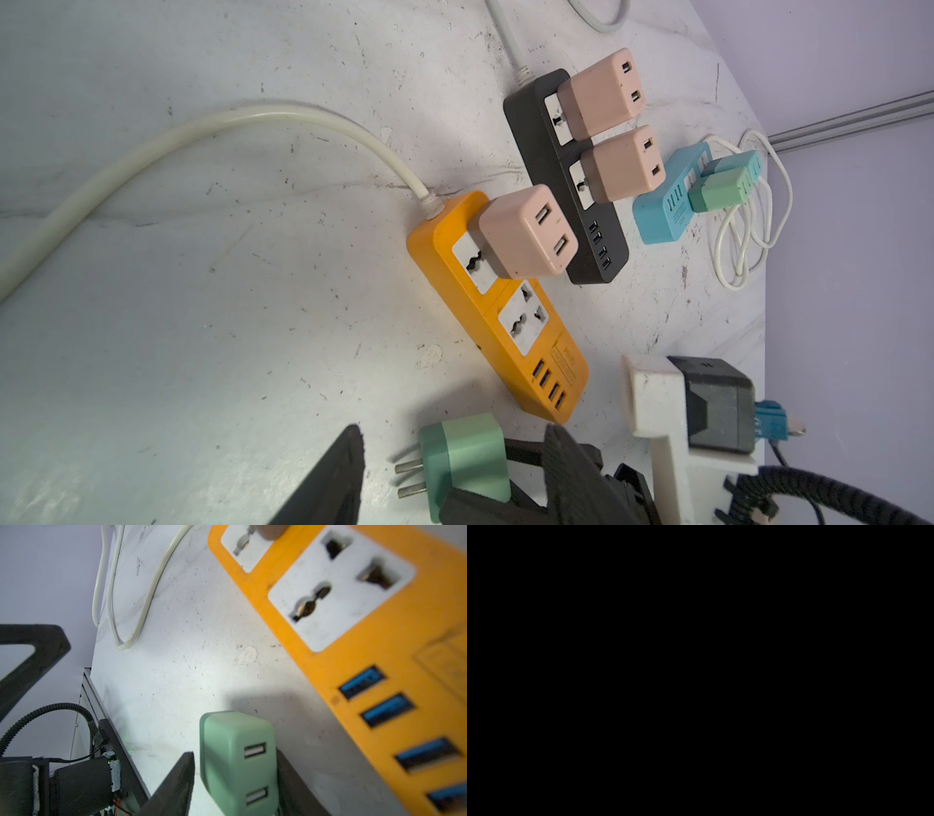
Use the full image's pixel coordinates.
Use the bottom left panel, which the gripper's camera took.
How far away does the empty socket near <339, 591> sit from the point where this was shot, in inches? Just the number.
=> 2.3
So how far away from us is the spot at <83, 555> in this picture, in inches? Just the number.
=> 14.5
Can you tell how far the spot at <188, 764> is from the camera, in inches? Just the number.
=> 3.4
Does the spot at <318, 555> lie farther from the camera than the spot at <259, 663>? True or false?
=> false
